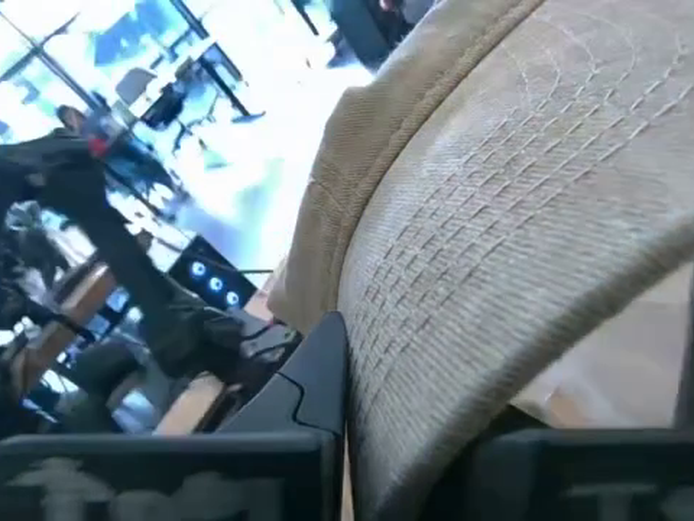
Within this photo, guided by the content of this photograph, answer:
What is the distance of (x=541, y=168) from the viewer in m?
0.080

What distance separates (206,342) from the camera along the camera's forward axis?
1.847ft

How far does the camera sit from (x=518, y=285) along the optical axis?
2.70 inches

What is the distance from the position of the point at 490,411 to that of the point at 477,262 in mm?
24

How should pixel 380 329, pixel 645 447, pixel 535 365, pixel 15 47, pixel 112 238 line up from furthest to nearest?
pixel 15 47, pixel 112 238, pixel 380 329, pixel 535 365, pixel 645 447

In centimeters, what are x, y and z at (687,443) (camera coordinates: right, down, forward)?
(2.6, 1.4, 3.7)

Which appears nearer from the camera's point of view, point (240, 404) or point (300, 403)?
point (300, 403)

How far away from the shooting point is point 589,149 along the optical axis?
2.98 inches

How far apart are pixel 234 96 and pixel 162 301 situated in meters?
3.927

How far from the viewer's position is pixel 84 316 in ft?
4.478

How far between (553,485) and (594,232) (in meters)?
0.039

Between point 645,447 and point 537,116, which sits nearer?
point 645,447

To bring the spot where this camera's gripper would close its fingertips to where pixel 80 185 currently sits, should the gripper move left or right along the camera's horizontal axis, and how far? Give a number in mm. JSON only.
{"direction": "left", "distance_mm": 304}

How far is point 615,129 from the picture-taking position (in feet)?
0.246

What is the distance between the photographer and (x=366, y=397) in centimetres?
8.2

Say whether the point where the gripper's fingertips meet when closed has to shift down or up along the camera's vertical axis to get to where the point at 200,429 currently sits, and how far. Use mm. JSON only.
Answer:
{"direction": "down", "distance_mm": 209}

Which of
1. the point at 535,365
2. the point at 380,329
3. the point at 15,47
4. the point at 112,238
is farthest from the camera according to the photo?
the point at 15,47

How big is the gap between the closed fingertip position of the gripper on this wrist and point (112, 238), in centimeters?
50.9

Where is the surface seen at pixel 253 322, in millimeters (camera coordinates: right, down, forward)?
(-134, 88, 670)

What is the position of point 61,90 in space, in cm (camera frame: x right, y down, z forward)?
(-221.3, -131.8, 350.9)

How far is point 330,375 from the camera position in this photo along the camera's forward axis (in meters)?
0.074

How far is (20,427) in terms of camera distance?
27.3 cm

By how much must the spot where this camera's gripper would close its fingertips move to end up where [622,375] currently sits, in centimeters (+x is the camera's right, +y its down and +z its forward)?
(22.0, 7.5, 28.6)

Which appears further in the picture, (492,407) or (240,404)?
(240,404)

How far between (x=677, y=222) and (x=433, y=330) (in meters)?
0.035

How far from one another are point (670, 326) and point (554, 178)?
40.2 centimetres
